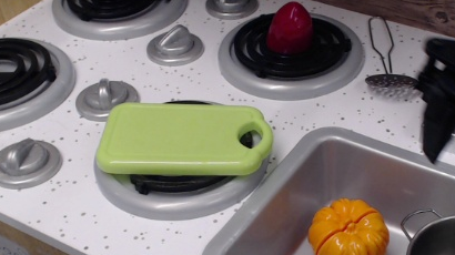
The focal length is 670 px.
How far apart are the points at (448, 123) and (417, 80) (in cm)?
3.0
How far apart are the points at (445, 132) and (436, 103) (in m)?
0.027
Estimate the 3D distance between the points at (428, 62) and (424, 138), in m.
0.043
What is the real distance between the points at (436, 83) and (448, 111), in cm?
1.6
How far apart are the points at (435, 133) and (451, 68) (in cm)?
3.6
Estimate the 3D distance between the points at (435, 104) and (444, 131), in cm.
2.0
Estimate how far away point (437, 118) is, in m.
0.354
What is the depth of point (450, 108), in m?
0.345
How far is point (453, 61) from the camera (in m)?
0.333
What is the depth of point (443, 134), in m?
0.365
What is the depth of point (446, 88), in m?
0.343
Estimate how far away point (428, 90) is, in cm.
35.7
